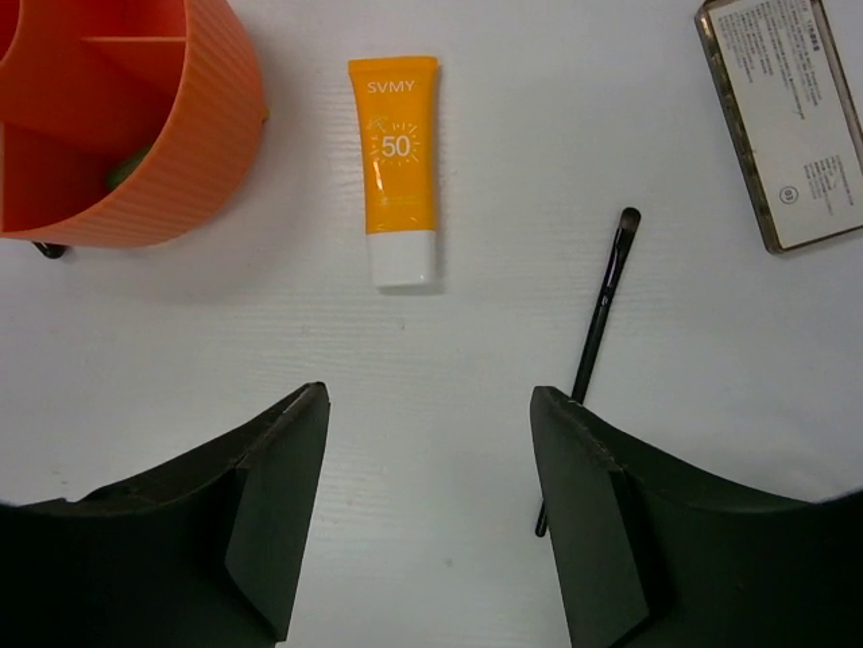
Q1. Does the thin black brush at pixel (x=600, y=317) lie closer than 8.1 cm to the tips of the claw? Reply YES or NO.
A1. NO

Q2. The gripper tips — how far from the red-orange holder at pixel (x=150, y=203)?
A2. Around 14.7 cm to the red-orange holder at pixel (x=150, y=203).

